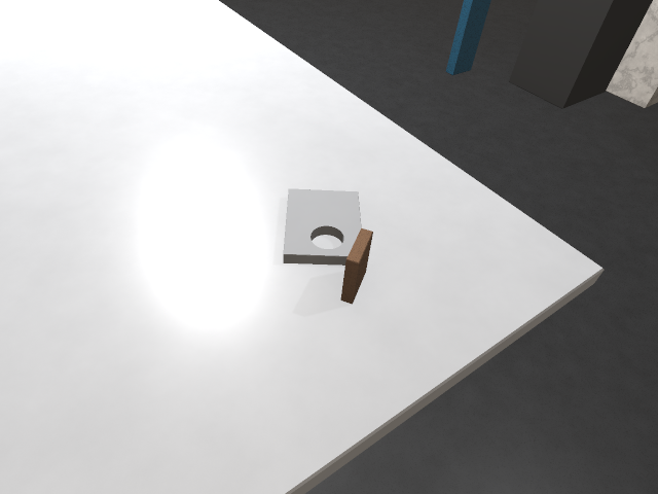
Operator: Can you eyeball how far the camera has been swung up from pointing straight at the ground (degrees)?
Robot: About 45°.
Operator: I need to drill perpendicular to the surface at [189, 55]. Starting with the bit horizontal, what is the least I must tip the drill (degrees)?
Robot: About 90°.
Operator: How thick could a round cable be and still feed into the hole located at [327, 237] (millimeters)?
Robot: About 38 mm.
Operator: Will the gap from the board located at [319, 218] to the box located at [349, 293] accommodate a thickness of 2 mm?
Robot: Yep.
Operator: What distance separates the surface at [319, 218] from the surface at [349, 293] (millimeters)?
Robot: About 119 mm.
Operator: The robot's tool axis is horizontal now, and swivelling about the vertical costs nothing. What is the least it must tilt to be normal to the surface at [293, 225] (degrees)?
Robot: About 90°.
